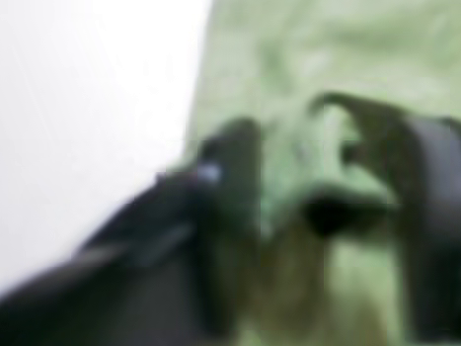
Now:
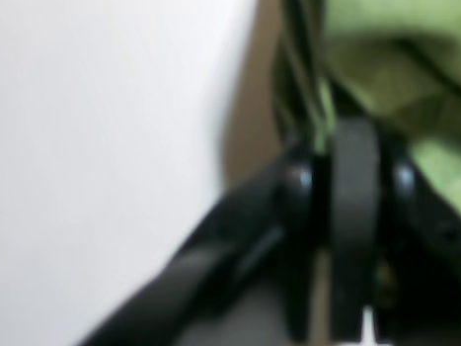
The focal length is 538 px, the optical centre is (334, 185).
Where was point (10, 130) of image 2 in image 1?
out of view
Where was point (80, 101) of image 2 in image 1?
out of view
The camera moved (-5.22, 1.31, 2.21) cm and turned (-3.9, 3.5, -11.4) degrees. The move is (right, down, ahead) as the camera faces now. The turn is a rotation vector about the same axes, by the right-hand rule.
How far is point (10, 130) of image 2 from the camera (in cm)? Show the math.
Match in image 1: out of view, so can't triangulate
Depth ~ 12.7 cm
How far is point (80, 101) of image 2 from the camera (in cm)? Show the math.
Match in image 1: out of view, so can't triangulate
Depth ~ 13.1 cm
